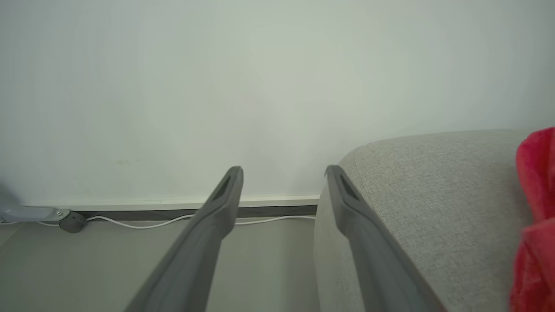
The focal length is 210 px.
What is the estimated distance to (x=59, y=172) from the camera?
48.7 cm

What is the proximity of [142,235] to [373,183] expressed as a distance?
0.56 m

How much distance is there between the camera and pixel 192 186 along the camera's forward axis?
0.52 m

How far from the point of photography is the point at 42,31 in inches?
12.73

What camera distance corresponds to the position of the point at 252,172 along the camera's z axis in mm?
491

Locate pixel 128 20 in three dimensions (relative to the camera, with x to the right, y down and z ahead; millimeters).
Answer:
(-229, -208, 320)

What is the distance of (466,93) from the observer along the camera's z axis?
1.219 feet

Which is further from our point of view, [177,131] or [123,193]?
[123,193]

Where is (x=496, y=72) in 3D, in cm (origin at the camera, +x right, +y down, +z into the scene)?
(37.2, -14.0, 34.5)

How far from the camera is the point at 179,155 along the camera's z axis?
0.46 meters

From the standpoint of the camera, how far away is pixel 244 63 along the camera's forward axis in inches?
14.11

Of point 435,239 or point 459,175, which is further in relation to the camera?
point 459,175

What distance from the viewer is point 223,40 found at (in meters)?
0.34

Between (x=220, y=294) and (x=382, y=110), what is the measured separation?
467 millimetres

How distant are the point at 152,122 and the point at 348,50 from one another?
15.09 inches

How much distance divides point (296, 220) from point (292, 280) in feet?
0.47

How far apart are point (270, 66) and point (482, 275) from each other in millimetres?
352

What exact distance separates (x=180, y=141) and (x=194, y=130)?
0.04 m

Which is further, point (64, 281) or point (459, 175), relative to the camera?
point (64, 281)

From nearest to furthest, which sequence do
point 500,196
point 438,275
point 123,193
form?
point 438,275 < point 500,196 < point 123,193

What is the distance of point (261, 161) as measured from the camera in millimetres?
474

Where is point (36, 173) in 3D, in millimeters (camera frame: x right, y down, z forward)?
(-578, 44, 486)

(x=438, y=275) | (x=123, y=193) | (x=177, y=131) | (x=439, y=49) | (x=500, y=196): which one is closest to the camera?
(x=438, y=275)
